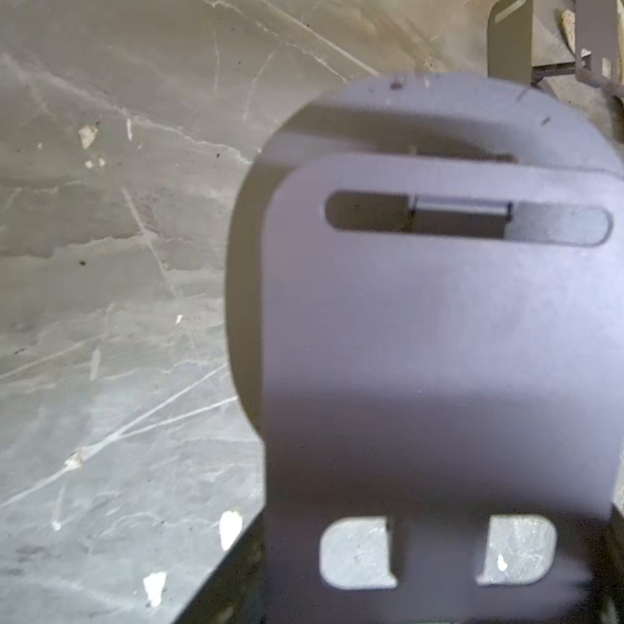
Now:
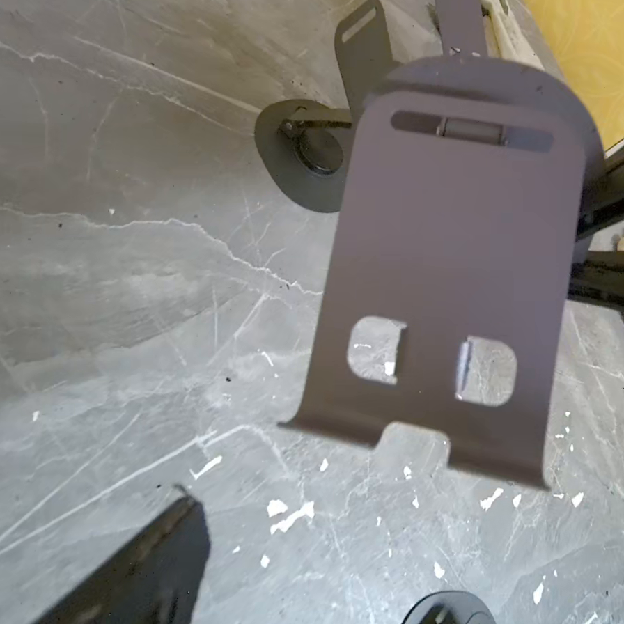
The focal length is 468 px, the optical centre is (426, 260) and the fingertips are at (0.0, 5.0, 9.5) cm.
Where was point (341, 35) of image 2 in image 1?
[494, 16]
